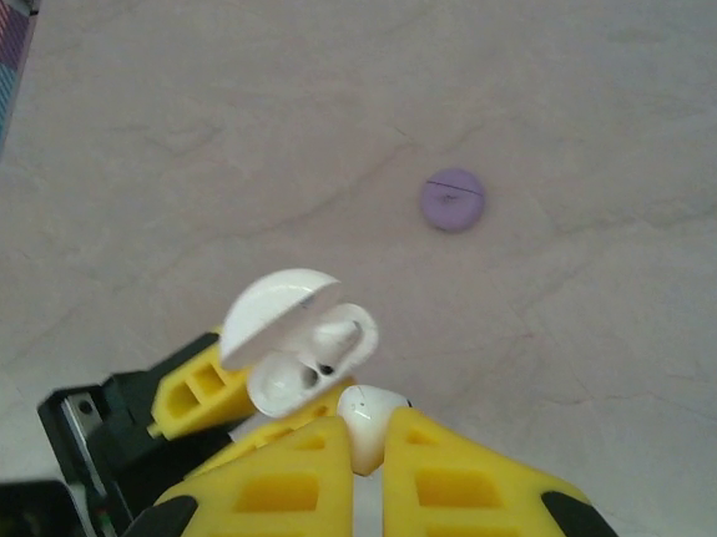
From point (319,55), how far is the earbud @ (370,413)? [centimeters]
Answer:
45.0 cm
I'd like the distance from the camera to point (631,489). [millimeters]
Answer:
320 mm
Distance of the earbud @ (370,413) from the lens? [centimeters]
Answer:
9.1 cm
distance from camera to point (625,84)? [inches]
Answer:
14.7 in
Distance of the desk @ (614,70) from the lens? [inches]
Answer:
14.8 in
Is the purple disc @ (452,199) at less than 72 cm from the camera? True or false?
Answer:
true
